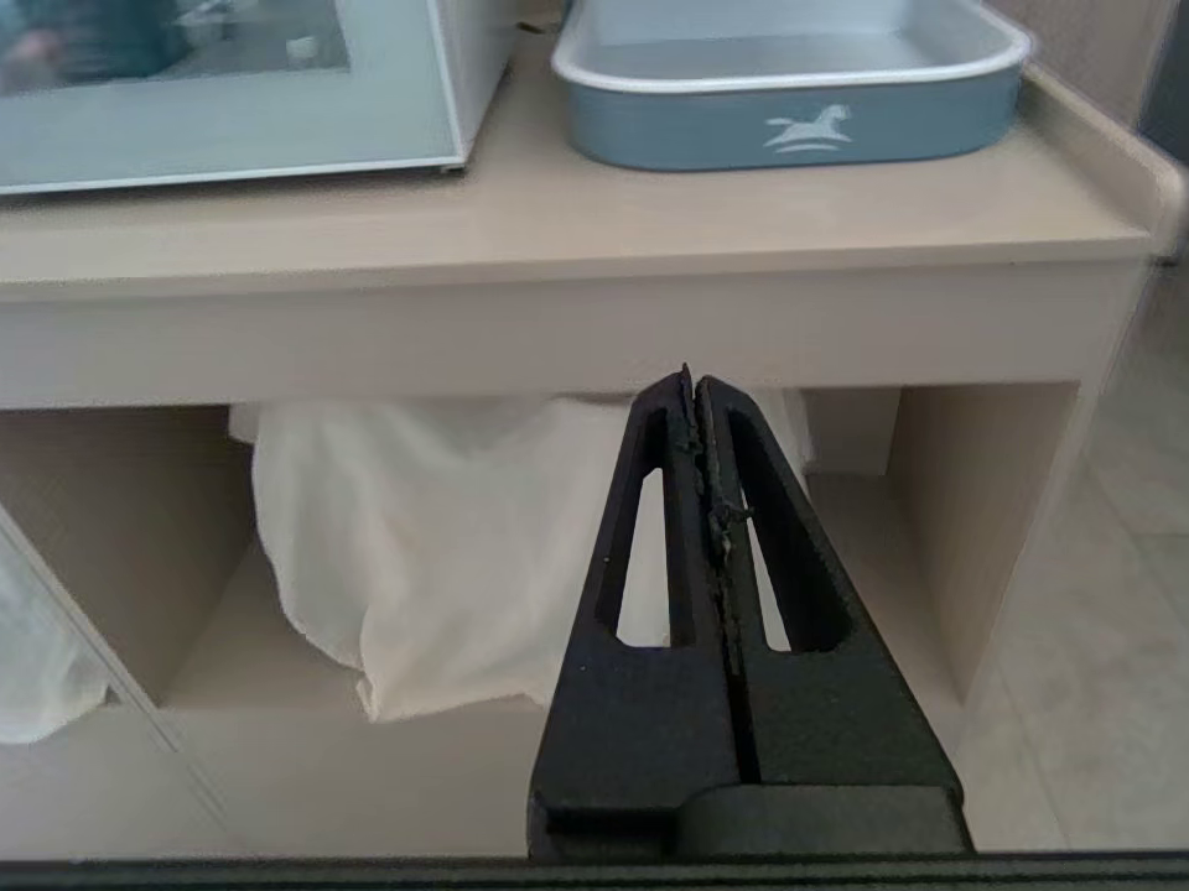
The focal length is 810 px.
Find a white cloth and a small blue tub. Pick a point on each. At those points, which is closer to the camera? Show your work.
White cloth: pixel (427, 499), depth ≈ 73.2 cm
Small blue tub: pixel (718, 84), depth ≈ 52.4 cm
Depths: 52.4 < 73.2
Closer: small blue tub
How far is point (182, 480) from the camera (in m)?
0.87
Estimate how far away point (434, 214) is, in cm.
52.9
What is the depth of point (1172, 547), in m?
1.39
